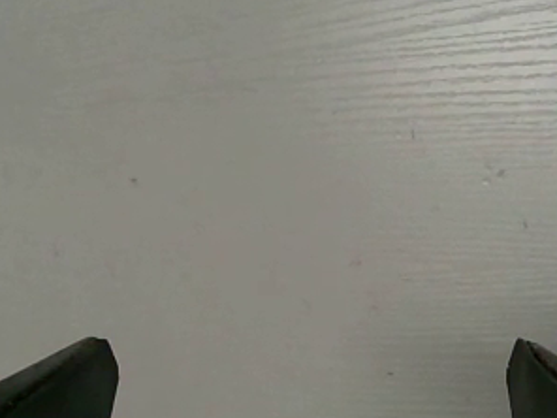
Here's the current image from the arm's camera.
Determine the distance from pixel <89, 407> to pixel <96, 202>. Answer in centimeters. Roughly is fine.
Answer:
28 cm
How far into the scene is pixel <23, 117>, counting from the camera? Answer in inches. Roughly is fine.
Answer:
17 in
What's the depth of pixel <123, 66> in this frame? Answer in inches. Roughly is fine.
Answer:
15 in
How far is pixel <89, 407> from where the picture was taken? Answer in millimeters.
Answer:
137 mm
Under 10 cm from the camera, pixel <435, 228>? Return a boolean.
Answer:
false
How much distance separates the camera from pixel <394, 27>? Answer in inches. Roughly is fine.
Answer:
12 in
